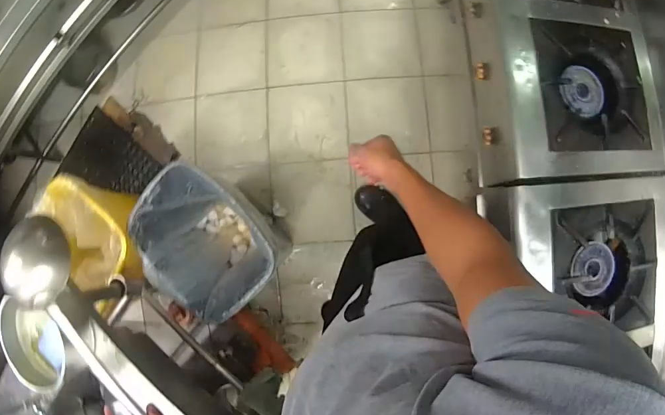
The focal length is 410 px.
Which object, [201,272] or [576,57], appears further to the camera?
[201,272]

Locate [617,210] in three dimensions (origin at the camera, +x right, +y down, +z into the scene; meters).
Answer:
(0.617, 0.015, 0.733)

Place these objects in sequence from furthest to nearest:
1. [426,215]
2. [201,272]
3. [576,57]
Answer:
[201,272] > [576,57] > [426,215]

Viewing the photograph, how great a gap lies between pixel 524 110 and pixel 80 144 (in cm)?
174.4

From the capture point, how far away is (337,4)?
59.71 inches

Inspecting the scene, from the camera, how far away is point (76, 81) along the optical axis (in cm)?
145.2

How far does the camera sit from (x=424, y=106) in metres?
1.50

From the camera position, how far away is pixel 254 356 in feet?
4.77

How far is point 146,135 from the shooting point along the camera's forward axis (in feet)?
5.17

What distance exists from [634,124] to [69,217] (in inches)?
58.49

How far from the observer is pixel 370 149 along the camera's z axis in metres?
0.65

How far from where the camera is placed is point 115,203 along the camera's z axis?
157.0 cm

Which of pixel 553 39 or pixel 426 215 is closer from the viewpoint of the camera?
pixel 426 215

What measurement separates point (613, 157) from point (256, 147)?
47.97 inches

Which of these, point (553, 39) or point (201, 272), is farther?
point (201, 272)

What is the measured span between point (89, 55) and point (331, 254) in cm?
132.9

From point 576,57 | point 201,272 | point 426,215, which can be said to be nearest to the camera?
point 426,215

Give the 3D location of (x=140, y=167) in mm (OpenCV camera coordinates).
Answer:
(-813, -159, 1583)

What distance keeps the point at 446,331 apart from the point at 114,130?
1.67 m

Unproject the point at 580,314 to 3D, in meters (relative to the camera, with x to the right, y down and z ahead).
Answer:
(0.161, 0.073, 0.227)

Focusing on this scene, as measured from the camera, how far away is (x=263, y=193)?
1.49 meters

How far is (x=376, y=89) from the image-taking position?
151.3 centimetres

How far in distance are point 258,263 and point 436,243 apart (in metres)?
0.69
